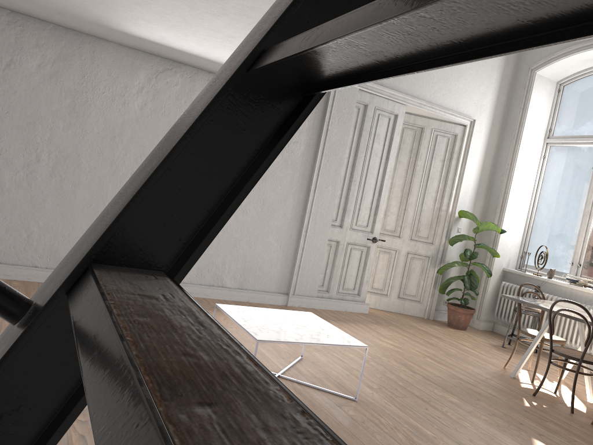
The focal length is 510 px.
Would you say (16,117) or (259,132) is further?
(16,117)

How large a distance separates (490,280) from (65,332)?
7.59m

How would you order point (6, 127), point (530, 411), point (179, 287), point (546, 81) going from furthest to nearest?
point (546, 81) > point (6, 127) > point (530, 411) > point (179, 287)

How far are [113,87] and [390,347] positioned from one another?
386 centimetres

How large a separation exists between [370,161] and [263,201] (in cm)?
160

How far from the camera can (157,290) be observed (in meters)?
0.39

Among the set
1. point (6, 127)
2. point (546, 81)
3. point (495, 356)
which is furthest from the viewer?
point (546, 81)

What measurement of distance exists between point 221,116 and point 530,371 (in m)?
5.88

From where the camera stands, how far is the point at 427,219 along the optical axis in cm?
735

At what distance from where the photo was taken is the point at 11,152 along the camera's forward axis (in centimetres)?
483

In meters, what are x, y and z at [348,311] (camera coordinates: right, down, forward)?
(0.69, 1.11, 6.76)

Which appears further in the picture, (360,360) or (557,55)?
(557,55)

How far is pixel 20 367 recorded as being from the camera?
1.40ft

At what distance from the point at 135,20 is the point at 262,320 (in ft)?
8.64

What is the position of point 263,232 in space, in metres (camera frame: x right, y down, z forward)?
(-0.39, 0.07, 6.09)

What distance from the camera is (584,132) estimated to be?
276 inches

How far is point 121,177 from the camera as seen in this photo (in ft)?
17.4

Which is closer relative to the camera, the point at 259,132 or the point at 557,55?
the point at 259,132

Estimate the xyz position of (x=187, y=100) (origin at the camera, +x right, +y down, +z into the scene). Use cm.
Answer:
(-117, -135, 549)

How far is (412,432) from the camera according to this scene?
323 cm

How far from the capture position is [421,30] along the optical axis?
299 mm

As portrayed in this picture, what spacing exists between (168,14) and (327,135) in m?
2.81

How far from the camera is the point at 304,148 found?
619cm
